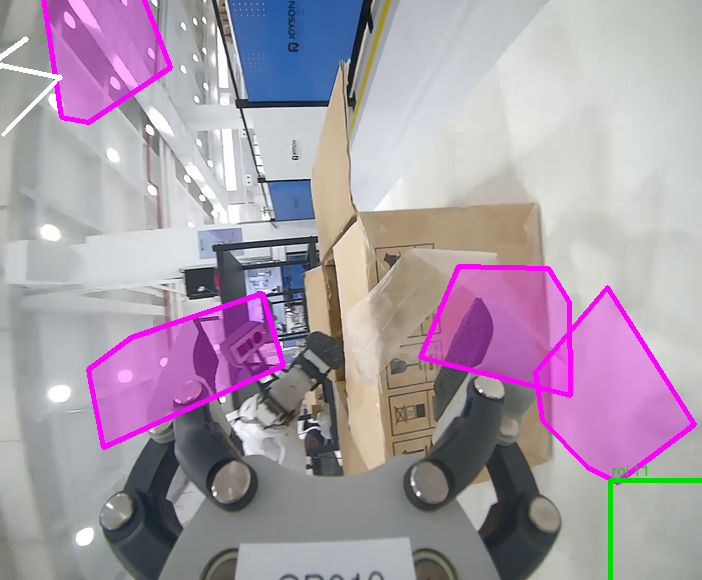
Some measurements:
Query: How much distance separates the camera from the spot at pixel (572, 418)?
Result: 20.4 cm
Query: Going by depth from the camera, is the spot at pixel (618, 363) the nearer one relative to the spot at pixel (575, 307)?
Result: Yes
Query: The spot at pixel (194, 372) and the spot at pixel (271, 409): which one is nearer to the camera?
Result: The spot at pixel (194, 372)
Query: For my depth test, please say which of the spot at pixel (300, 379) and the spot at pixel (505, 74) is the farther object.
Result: The spot at pixel (300, 379)
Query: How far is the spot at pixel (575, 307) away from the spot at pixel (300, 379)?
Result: 30.6 cm
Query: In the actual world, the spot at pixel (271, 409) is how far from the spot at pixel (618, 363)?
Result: 36.7 cm
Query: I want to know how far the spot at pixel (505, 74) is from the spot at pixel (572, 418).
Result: 30.9 cm
